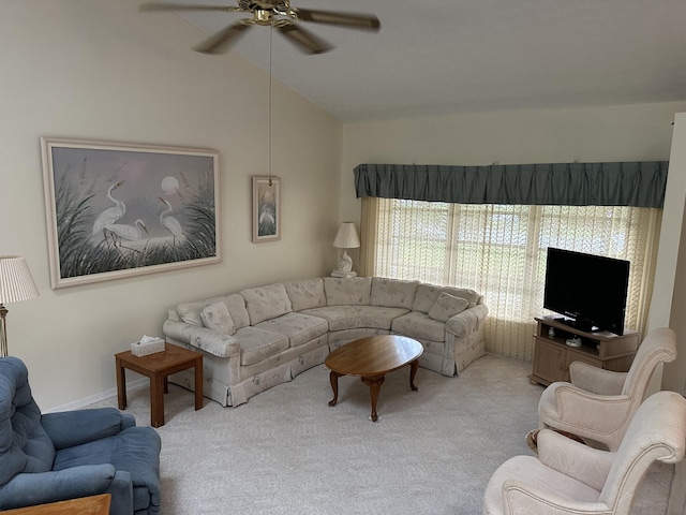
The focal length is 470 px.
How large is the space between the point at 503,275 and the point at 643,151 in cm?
179

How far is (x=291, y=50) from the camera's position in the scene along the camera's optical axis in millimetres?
4566

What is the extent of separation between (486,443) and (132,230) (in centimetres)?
339

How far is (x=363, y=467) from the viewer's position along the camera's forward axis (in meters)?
3.23

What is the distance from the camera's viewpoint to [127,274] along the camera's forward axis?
13.6 feet

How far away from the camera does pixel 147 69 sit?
13.5ft

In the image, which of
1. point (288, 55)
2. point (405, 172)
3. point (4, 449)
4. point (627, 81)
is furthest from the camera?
point (405, 172)

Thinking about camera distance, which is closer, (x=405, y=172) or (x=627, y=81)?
(x=627, y=81)

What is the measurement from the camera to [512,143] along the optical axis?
5.05m

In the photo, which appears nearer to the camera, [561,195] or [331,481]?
[331,481]

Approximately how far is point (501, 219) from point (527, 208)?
0.30 meters

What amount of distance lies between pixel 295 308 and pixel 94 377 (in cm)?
214

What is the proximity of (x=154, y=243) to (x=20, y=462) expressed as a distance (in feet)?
7.99

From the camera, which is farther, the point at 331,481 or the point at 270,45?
the point at 270,45

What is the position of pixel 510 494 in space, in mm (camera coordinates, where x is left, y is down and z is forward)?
(-736, 1037, 2080)

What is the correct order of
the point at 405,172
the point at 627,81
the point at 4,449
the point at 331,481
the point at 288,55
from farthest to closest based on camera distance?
1. the point at 405,172
2. the point at 288,55
3. the point at 627,81
4. the point at 331,481
5. the point at 4,449

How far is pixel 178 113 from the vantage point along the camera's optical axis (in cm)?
440

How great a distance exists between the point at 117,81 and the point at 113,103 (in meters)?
0.19

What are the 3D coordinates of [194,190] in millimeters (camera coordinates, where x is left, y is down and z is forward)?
(1444, -652, 4613)

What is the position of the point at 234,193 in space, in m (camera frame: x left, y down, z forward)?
(1.16, -0.68, 5.04)

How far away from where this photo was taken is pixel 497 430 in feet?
12.3

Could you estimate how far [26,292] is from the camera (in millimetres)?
2889

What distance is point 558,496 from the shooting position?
223 centimetres
